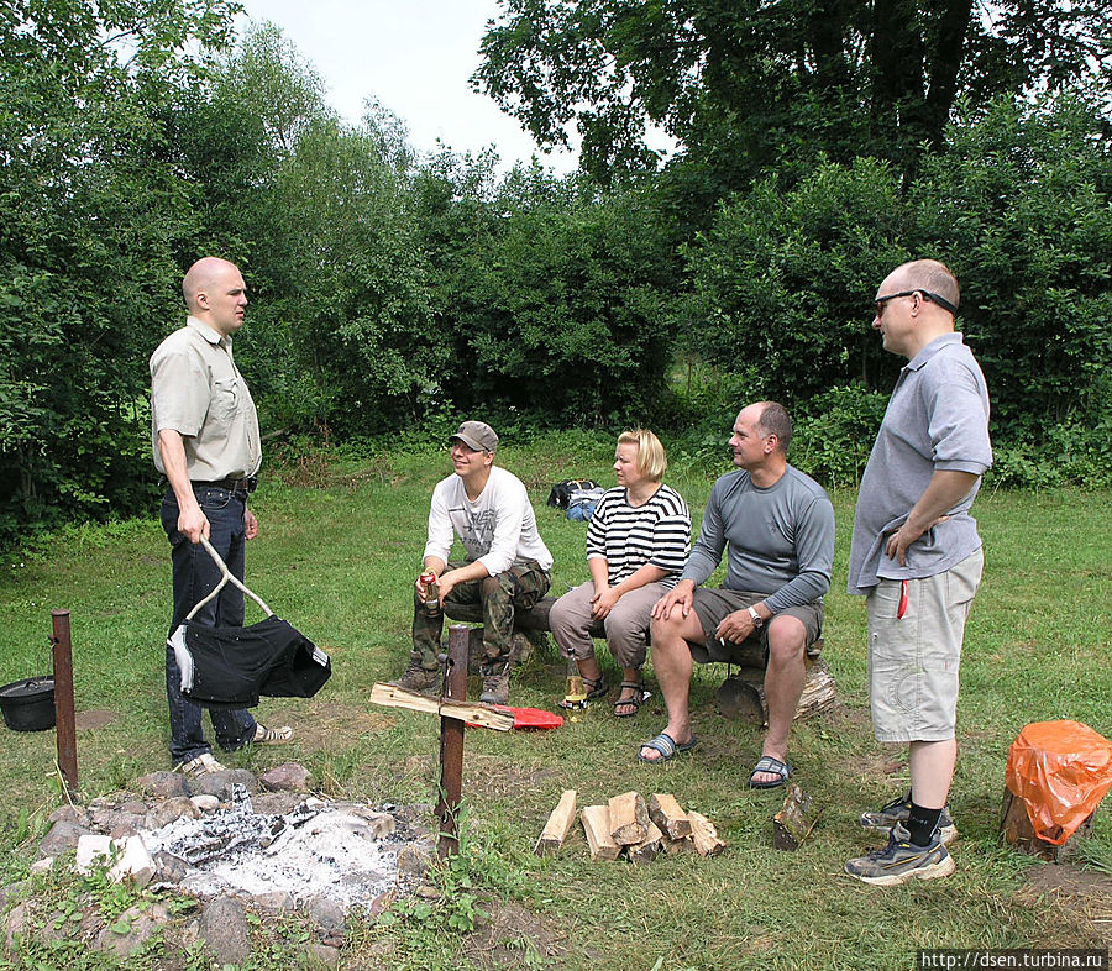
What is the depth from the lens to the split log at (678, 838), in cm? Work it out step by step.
Opposite edges: (664, 819), (671, 856)
Actual size across the line of sight ≈ 13.0 cm
Apparent size = sqrt((671 - 664)^2 + (856 - 819)^2) = 38 px
Focal length ≈ 980 px
Depth = focal length * actual size / apparent size = 980 * 13.0 / 38 = 335.3 cm
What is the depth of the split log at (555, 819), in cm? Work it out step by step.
Opposite edges: (575, 790), (543, 854)
Actual size across the line of sight ≈ 24.9 cm
Apparent size = sqrt((575 - 543)^2 + (854 - 790)^2) = 72 px
Depth = focal length * actual size / apparent size = 980 * 24.9 / 72 = 338.9 cm
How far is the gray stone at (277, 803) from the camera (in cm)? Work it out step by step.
Opposite edges: (251, 798), (303, 798)
Actual size across the line of sight ≈ 19.1 cm
Apparent size = 303 - 251 = 52 px
Depth = focal length * actual size / apparent size = 980 * 19.1 / 52 = 360.0 cm
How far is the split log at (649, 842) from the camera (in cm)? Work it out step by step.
Opposite edges: (658, 827), (631, 862)
Actual size across the line of sight ≈ 14.6 cm
Apparent size = sqrt((658 - 631)^2 + (862 - 827)^2) = 44 px
Depth = focal length * actual size / apparent size = 980 * 14.6 / 44 = 325.2 cm
